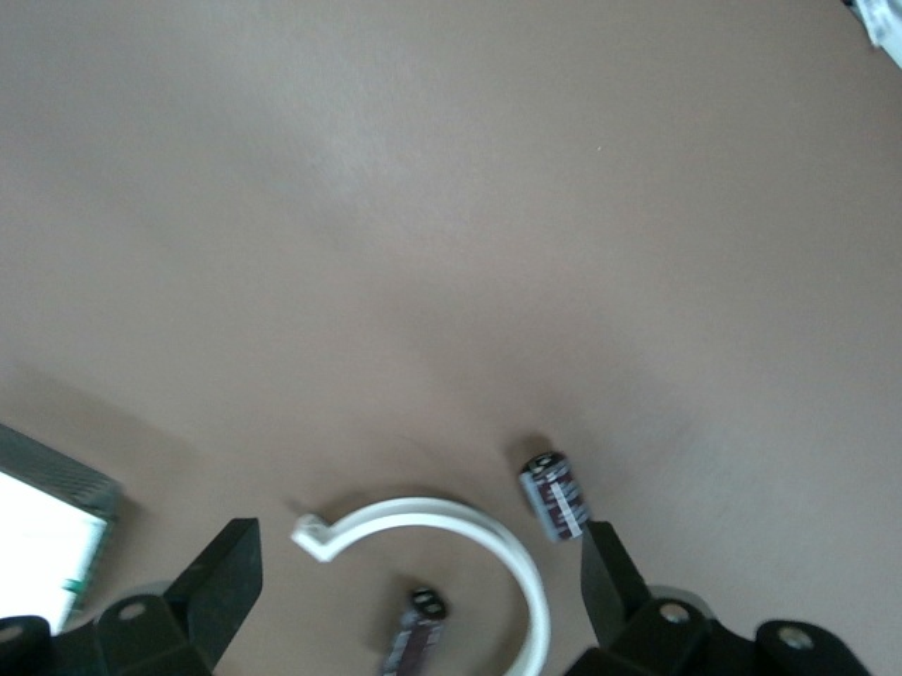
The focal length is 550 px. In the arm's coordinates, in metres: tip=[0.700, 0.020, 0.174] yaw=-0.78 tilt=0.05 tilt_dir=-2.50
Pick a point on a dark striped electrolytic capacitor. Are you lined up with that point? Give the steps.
Dark striped electrolytic capacitor: pixel (546, 478)
Spot straight below the gripper: (441, 404)
Offset right in the picture ≈ 0.062 m
Offset up in the picture ≈ -0.040 m
Picture right, in the arm's axes = (cos(yaw), sin(yaw)) = (cos(-0.78), sin(-0.78)) = (0.711, -0.703)
Picture up, in the arm's axes = (-sin(yaw), cos(yaw)) = (0.703, 0.711)
Move = offset right · picture right + offset up · picture up = 0.062 · (0.711, -0.703) + (-0.040) · (0.703, 0.711) = (0.016, -0.072) m
Goal = tip + move = (0.700, 0.020) + (0.016, -0.072) = (0.716, -0.052) m
Distance to move = √(0.016² + (-0.072)²) = 0.074 m
Lined up (within 0.02 m)? 0.074 ≥ 0.02, so no
